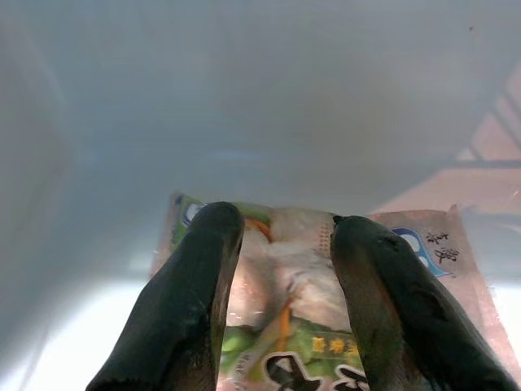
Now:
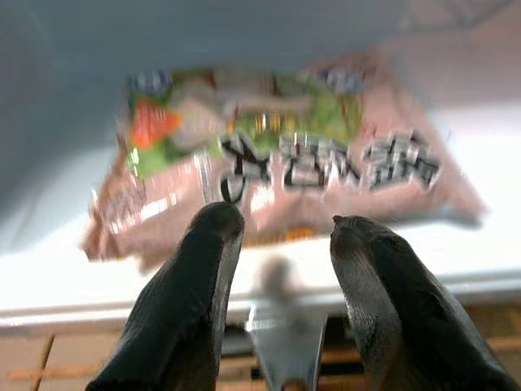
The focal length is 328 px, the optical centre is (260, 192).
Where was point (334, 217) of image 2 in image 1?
out of view
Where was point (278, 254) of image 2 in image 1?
out of view
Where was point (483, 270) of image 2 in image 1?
out of view
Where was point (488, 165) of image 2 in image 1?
out of view
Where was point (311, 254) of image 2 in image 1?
out of view
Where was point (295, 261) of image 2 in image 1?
out of view
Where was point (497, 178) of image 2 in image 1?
out of view
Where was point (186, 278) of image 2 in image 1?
on the gripper
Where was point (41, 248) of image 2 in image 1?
out of view
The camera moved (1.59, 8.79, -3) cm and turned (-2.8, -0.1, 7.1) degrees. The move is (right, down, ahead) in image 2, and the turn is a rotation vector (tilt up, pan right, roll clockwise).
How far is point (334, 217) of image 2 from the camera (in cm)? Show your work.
In image 1: out of view, so can't triangulate
Depth by eye ≈ 12.8 cm
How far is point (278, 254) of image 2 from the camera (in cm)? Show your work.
In image 1: out of view, so can't triangulate
Depth by eye ≈ 13.9 cm
